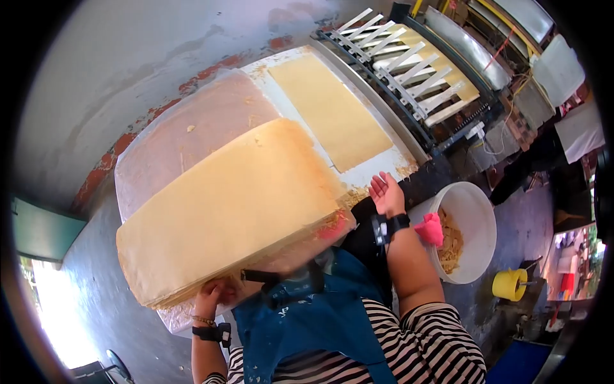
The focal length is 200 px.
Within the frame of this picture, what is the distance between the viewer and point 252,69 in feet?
2.81

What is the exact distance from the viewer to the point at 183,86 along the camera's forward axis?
3.531ft

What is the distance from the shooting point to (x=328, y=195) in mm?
445

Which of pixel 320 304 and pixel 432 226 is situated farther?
pixel 432 226

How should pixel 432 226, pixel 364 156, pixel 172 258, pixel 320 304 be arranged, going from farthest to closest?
pixel 364 156
pixel 432 226
pixel 172 258
pixel 320 304

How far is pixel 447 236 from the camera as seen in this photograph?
876mm

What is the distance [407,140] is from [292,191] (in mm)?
564

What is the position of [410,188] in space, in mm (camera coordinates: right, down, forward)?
(612, -30, 1085)

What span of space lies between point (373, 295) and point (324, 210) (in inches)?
9.54

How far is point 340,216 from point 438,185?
0.99m

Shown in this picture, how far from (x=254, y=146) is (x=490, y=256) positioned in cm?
111.2

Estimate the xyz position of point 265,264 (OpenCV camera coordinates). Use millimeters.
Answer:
(-119, 188, 496)

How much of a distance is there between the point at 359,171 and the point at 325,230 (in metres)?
0.30

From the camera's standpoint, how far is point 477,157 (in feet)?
2.87

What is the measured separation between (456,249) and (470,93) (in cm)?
87.9

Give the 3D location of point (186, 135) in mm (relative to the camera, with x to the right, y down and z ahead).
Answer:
(-449, -211, 588)

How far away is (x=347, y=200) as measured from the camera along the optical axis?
68.2cm

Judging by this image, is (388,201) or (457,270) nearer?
(388,201)

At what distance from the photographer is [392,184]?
483mm

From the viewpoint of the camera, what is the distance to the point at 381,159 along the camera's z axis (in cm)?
72.6

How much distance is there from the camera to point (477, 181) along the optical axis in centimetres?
105.0

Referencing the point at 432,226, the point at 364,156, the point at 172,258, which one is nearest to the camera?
the point at 172,258

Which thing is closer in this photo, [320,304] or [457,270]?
[320,304]
